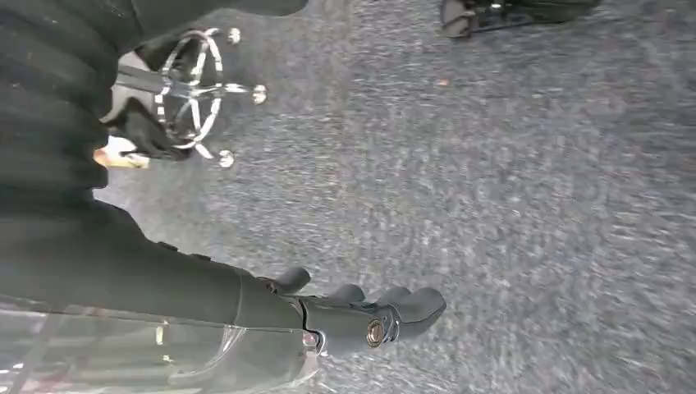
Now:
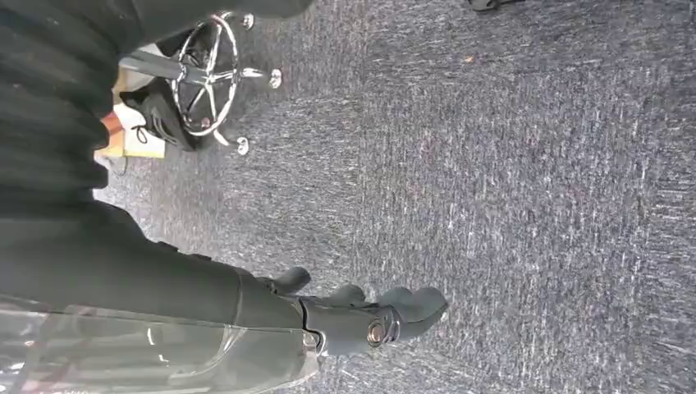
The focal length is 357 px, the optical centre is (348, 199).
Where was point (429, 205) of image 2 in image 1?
[406, 221]
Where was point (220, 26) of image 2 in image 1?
[204, 42]
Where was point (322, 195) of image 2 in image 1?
[304, 209]
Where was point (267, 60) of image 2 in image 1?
[251, 76]
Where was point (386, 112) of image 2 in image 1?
[365, 131]
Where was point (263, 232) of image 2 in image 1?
[245, 245]
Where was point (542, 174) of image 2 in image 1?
[511, 194]
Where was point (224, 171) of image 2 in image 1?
[207, 183]
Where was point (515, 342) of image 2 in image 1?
[486, 356]
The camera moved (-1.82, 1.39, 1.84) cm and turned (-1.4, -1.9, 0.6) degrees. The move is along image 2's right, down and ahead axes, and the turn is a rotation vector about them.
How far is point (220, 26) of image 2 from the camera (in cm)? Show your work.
In image 1: (204, 42)
Lens distortion: small
Corrected for the turn = (204, 42) rotated by (1.4, 1.9, -0.6) degrees = (214, 35)
Disparity in y = 35 − 26 = 9 px, too small to triangulate
Depth by eye ≈ 96.0 cm
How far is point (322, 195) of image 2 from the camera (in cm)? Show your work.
In image 1: (304, 209)
Lens distortion: small
Corrected for the turn = (304, 209) rotated by (1.4, 1.9, -0.6) degrees = (316, 201)
Disparity in x = 316 − 322 = -6 px, too small to triangulate
Depth by eye ≈ 82.8 cm
